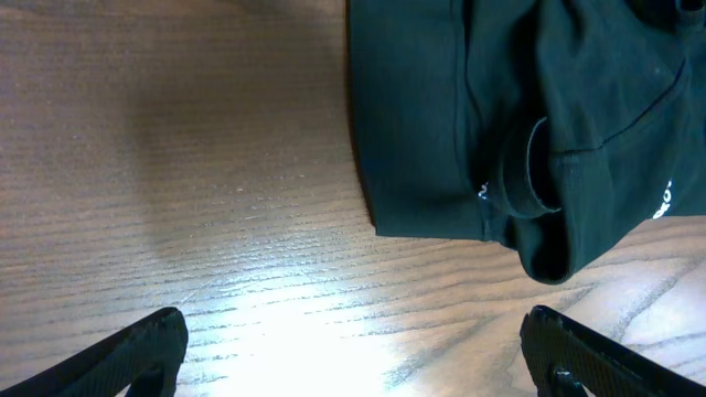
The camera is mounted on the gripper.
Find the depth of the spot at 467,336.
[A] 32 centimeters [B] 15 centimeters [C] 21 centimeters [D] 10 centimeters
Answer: C
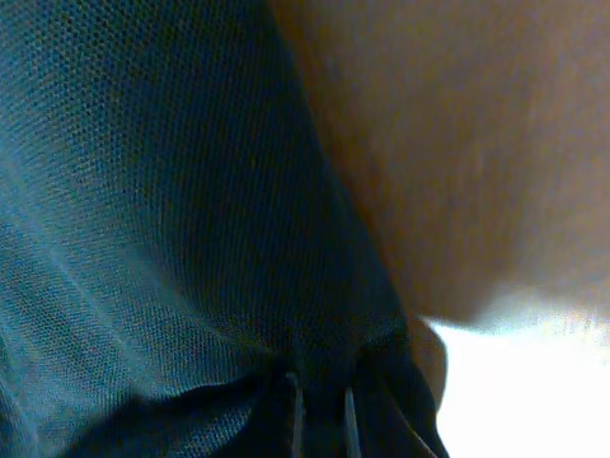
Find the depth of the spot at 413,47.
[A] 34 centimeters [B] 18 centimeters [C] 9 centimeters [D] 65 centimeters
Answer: C
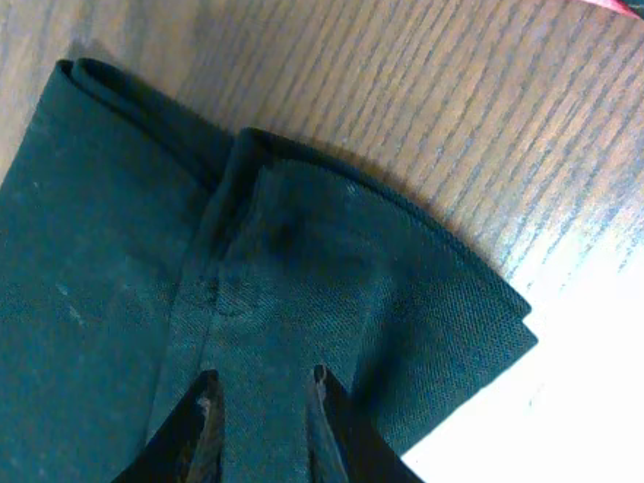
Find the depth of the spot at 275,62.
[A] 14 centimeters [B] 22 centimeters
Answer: A
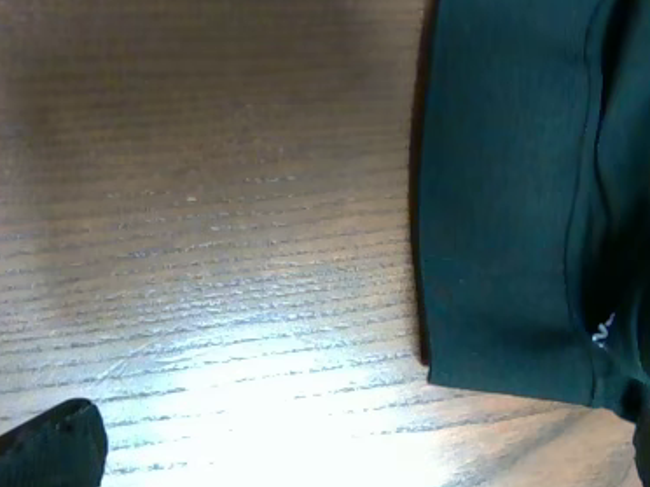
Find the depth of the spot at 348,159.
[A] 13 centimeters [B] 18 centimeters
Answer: B
